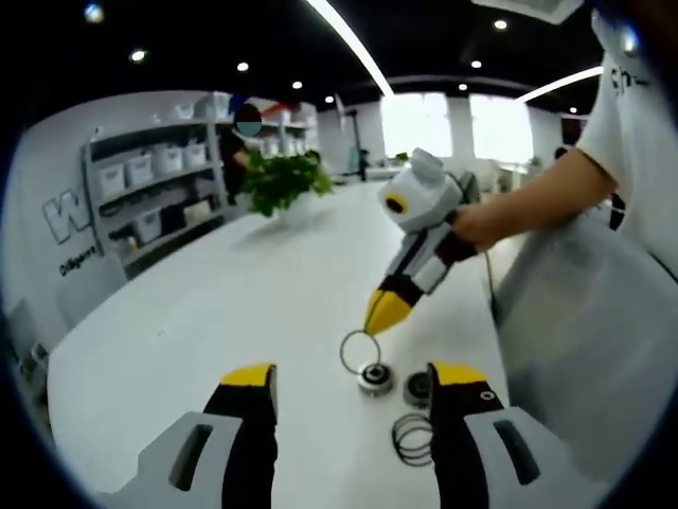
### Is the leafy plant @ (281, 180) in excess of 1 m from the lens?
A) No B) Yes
A

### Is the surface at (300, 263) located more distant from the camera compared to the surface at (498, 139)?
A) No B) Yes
A

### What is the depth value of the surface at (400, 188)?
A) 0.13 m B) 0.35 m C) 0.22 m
C

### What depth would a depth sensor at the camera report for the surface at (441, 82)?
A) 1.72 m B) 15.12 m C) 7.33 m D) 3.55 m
D

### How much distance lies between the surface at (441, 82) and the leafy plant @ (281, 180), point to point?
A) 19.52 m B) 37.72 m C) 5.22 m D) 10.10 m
C

